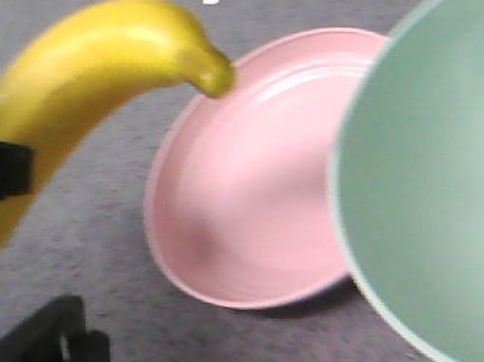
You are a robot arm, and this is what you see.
Robot, how far up or down in your own frame do you need to shift to line up with the banana (cm)?
0.8 cm up.
How far is the pink plate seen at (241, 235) from the end of the gripper fingers?
(A) 20.2 cm (B) 31.6 cm (C) 12.9 cm (D) 49.6 cm
(B) 31.6 cm
Is the banana on the left or right of the gripper as seen in the photo?
(A) left (B) right
(A) left
